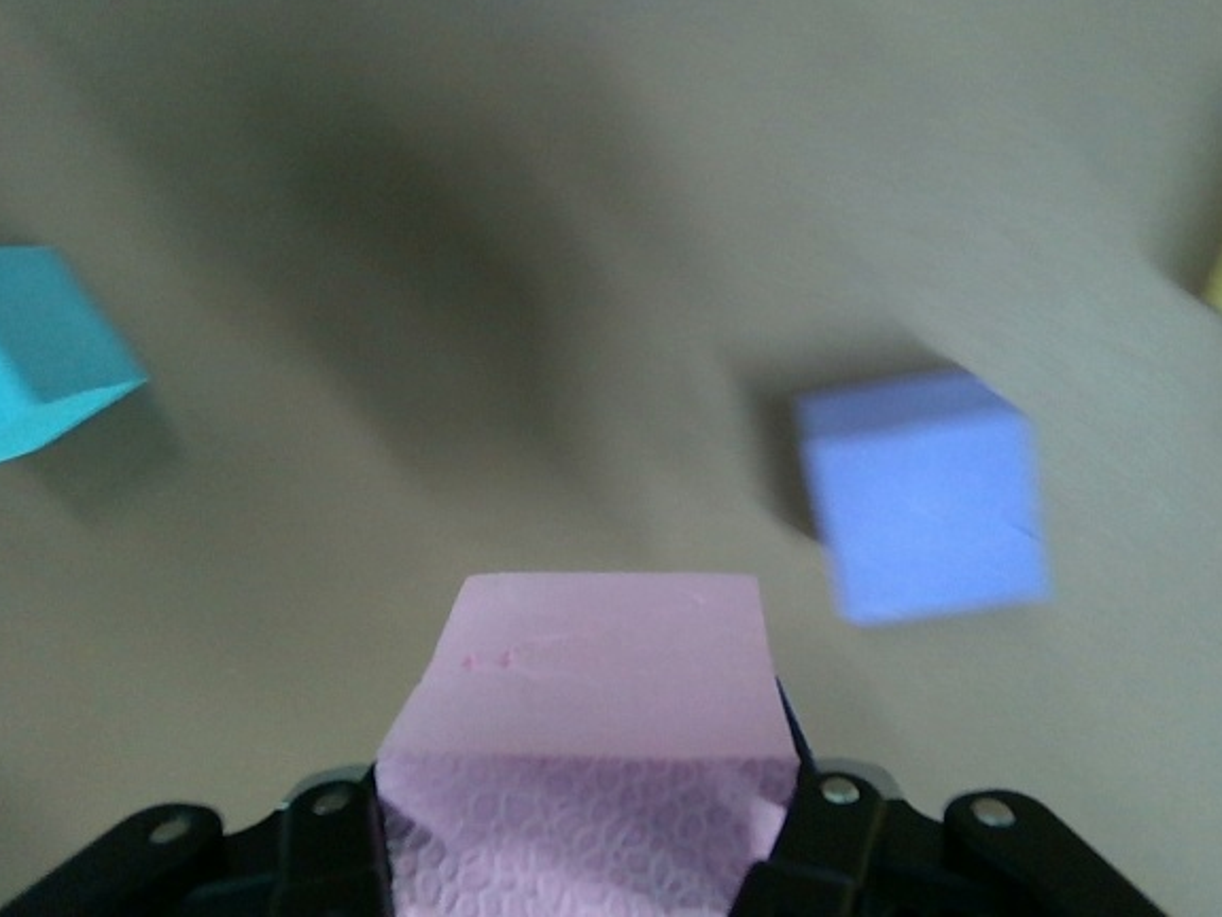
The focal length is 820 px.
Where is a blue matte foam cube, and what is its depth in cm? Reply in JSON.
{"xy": [921, 476], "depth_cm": 23.3}
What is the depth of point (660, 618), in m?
0.152
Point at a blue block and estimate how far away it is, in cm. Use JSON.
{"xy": [54, 364], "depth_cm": 29.0}
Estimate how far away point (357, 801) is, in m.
0.113
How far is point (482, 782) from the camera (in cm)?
11.2
